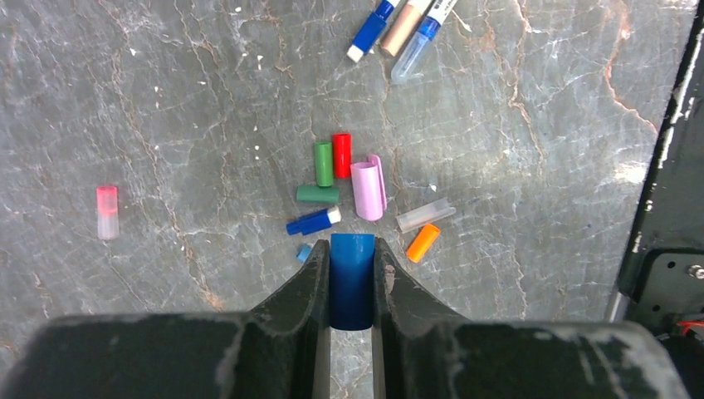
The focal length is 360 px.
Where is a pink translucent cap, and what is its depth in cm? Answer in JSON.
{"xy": [106, 191], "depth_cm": 25.7}
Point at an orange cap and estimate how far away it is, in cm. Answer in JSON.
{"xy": [428, 233], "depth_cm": 27.1}
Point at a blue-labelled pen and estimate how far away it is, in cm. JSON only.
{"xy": [433, 21], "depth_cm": 22.2}
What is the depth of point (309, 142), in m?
0.257
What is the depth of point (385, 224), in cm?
27.6
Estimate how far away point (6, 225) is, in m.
0.273
